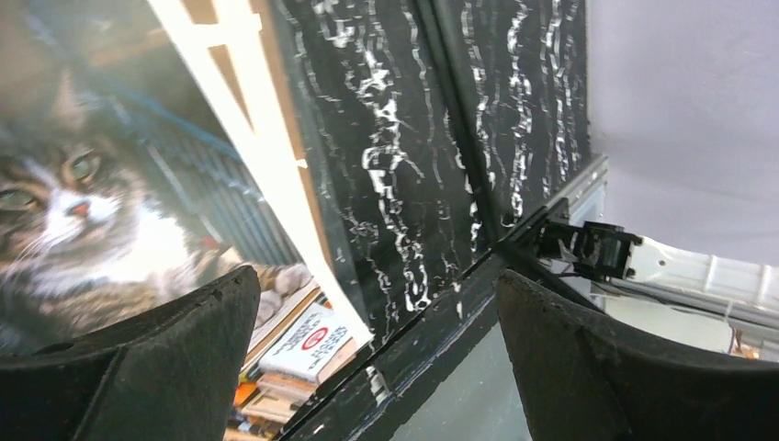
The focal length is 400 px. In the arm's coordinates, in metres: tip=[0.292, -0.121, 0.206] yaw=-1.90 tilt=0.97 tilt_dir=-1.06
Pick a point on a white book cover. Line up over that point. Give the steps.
White book cover: pixel (301, 353)
Going straight down, the gripper lands at: (193, 208)
Error right in the image ~ 0.082 m
Error up in the image ~ -0.145 m
Image right, in the arm's axes = (cos(yaw), sin(yaw)) = (cos(-1.90), sin(-1.90)) = (-0.323, -0.946)
Image up, in the arm's axes = (-sin(yaw), cos(yaw)) = (0.946, -0.323)
Move = error right * image right + error up * image up = 0.082 * (-0.323, -0.946) + (-0.145) * (0.946, -0.323) = (-0.164, -0.031) m
Target = tip + move = (0.292, -0.121) + (-0.164, -0.031) = (0.128, -0.152) m
Distance to move = sqrt((-0.164)**2 + (-0.031)**2) = 0.167 m
Lined up already (within 0.02 m)? 0.167 >= 0.02, so no
